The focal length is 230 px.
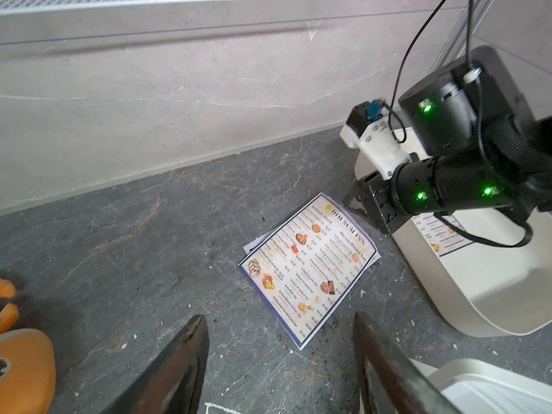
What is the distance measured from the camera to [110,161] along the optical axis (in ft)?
1.436

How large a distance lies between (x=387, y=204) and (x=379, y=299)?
0.545ft

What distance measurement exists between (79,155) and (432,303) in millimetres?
636

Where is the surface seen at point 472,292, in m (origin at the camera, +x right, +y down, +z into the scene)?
(0.328, 0.132, 0.385)

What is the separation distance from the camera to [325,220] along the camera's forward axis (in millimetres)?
439

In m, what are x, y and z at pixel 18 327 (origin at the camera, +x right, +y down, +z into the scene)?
(-0.337, 0.148, 0.316)

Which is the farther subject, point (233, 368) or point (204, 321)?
point (233, 368)

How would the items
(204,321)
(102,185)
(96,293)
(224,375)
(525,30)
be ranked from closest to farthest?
(204,321) < (224,375) < (96,293) < (102,185) < (525,30)

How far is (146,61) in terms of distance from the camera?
0.348m

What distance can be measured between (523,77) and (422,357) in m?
0.633

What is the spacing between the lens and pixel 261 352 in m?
0.319

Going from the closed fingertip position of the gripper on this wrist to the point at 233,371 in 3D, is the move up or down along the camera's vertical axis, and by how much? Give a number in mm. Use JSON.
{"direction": "down", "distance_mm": 150}

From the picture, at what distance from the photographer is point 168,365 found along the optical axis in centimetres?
6.8

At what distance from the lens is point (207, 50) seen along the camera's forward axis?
1.220ft

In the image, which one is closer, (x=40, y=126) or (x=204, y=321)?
(x=204, y=321)

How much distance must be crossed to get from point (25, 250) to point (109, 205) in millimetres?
122

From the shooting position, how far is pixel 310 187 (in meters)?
0.479

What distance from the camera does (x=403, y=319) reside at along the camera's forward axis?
1.165 feet

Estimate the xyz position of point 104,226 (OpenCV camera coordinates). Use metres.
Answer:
(-0.290, 0.030, 0.399)

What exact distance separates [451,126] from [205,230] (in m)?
0.362

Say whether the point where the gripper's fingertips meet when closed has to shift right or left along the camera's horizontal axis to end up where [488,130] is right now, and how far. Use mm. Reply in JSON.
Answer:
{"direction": "right", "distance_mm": 167}

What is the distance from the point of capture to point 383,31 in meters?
0.483

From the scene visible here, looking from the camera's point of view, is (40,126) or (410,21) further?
(410,21)

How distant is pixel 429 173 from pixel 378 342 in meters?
0.221

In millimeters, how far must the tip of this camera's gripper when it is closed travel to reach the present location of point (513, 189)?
215

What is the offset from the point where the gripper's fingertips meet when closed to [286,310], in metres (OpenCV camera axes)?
(0.015, 0.096, 0.251)

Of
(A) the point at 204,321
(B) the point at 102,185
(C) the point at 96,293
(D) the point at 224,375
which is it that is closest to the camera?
(A) the point at 204,321
